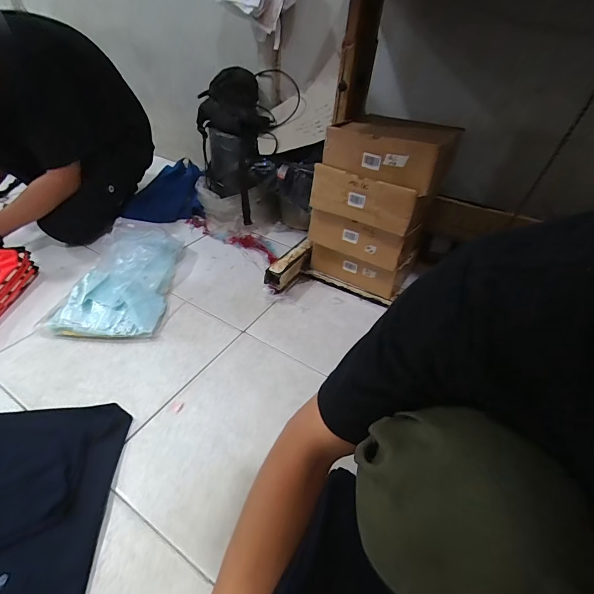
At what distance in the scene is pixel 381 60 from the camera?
860mm

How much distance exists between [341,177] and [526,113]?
21.20 inches

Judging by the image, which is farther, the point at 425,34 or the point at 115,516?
the point at 425,34

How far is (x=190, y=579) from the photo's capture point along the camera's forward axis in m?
0.469

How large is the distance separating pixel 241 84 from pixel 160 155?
613 millimetres

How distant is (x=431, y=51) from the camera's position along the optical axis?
83.9 centimetres

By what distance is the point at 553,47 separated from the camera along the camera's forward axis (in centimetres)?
75.3

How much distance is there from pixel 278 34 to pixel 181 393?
1059 millimetres

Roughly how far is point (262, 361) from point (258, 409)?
0.385 ft

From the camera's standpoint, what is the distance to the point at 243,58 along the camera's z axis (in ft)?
3.690

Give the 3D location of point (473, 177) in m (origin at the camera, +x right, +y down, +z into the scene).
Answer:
(0.517, -0.351, 0.983)

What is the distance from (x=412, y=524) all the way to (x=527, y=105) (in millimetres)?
1059

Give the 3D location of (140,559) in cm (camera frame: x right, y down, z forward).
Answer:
(-22.4, 37.6, 48.0)

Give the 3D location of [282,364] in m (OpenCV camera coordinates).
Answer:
(-0.033, 0.151, 0.752)

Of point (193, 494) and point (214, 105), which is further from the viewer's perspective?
point (214, 105)

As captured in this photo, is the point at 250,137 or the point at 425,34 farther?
the point at 250,137

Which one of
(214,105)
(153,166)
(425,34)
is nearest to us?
(425,34)

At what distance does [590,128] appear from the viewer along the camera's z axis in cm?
64.3

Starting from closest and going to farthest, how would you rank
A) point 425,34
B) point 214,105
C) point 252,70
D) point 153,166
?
point 425,34 → point 214,105 → point 252,70 → point 153,166

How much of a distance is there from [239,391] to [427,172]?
0.583 meters

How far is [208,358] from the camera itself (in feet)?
2.495

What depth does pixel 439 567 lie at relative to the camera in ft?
0.587

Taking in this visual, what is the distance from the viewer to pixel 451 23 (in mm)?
712
